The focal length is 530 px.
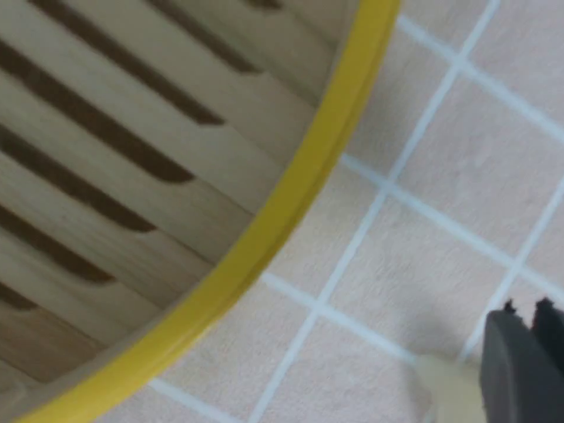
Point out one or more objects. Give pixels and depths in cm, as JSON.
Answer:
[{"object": "dumpling", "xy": [449, 388], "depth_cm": 16.6}]

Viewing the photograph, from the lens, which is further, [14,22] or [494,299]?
[494,299]

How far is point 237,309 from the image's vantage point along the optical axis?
0.518 feet

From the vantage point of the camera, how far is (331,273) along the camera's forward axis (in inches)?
6.30

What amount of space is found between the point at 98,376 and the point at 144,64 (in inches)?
2.71

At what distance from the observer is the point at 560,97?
0.164 metres

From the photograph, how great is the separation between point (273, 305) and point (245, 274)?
68 millimetres

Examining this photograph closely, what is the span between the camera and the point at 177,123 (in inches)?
4.87

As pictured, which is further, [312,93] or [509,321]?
[312,93]

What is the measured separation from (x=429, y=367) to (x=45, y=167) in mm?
123

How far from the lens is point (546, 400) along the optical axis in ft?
0.258

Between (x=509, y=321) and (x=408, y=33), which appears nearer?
(x=509, y=321)

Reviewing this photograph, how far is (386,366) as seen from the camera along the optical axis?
16.4 cm

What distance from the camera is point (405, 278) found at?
0.534 ft

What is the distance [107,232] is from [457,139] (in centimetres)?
10.4

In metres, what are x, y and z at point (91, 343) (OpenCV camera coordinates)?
(-0.044, 0.031, 0.127)

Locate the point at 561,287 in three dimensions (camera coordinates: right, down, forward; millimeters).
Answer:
(91, 25, 168)

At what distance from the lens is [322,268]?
6.29 inches
